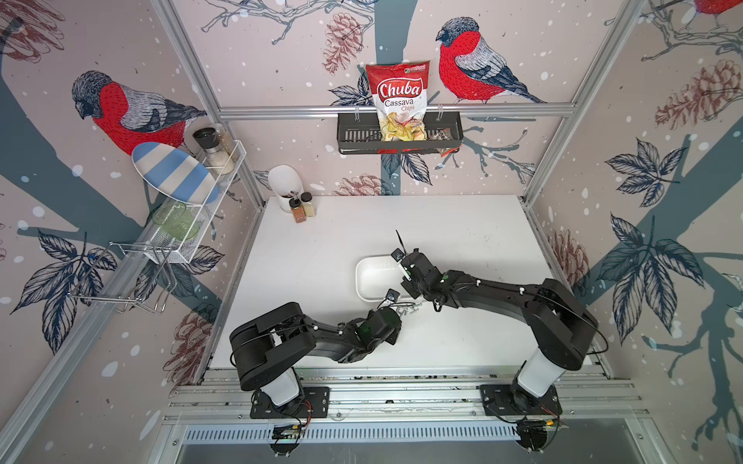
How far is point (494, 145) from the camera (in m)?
1.109
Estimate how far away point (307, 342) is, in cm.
46.3
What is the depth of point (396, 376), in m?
0.809
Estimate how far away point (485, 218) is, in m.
1.180
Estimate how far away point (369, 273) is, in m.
0.995
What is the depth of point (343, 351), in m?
0.603
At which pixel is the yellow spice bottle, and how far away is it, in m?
(307, 203), 1.121 m
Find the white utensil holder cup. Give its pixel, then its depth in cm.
(285, 181), 112.9 cm
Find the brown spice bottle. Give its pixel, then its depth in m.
(299, 215), 1.129 m
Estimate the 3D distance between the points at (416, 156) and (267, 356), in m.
0.912
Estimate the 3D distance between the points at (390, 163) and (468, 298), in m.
0.713
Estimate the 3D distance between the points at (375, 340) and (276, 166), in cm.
77.6
